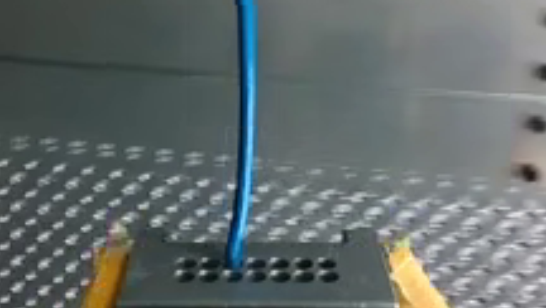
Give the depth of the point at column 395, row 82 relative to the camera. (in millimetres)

Estimated at 461 millimeters.

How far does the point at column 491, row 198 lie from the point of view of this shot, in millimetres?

Estimated at 469 millimeters.

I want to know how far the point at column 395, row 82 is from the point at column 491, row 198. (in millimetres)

The distance is about 92 millimeters.

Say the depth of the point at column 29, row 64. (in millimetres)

490 millimeters.

